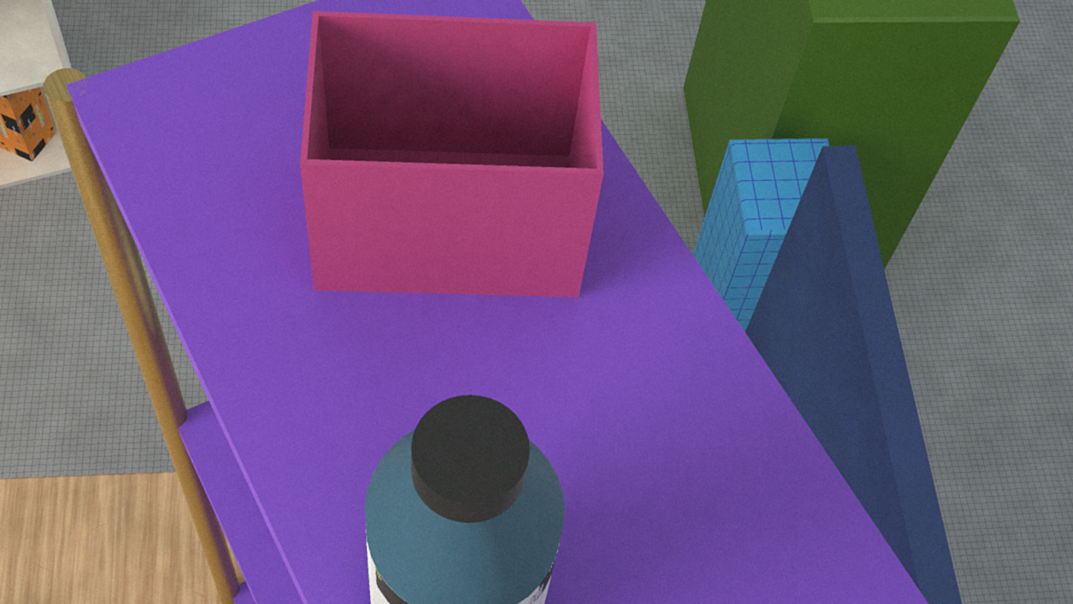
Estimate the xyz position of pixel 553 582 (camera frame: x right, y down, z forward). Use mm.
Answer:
(6, 94, 479)

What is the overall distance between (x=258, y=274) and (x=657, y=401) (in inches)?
6.08

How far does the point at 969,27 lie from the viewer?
1.635 meters

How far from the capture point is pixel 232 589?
1066 millimetres

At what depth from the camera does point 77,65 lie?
223.8 cm

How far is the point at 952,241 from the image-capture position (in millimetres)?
2197

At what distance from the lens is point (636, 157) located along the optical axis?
2232mm

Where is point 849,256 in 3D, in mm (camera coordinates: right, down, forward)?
(177, -26, 807)

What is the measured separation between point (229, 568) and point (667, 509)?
0.612 meters

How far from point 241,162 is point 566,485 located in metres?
0.182

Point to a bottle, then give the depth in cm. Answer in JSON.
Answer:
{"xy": [464, 510], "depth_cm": 35.8}

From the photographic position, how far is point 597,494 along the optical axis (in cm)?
49.7

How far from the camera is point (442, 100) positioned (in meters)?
0.534

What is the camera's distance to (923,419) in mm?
2036

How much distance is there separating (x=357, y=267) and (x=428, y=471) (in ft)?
0.565

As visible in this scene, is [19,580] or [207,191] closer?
[207,191]

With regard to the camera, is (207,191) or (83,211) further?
(83,211)

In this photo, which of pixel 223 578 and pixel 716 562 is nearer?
pixel 716 562
